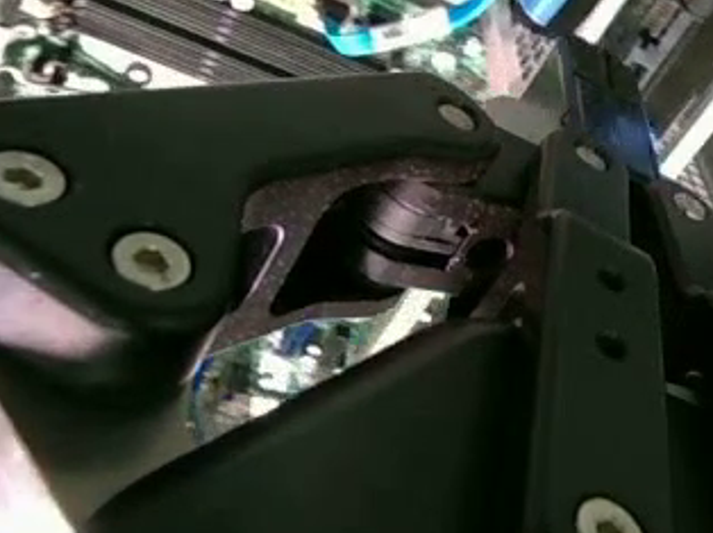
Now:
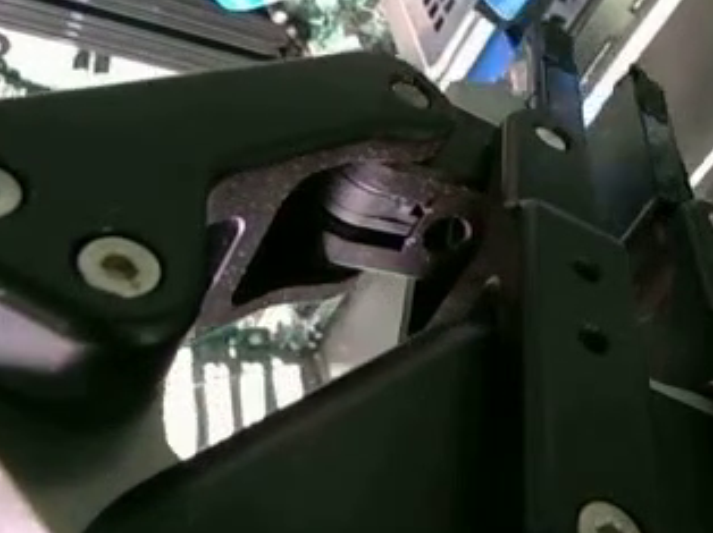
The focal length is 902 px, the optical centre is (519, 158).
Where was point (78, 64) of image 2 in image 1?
hidden
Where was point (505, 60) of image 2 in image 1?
hidden
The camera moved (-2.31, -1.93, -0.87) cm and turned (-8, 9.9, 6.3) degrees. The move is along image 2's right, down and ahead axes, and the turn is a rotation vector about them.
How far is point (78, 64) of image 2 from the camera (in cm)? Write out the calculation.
Match in image 1: hidden, so can't triangulate
Depth ≈ 34.6 cm
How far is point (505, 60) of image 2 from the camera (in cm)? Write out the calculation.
Match in image 1: hidden, so can't triangulate
Depth ≈ 23.3 cm
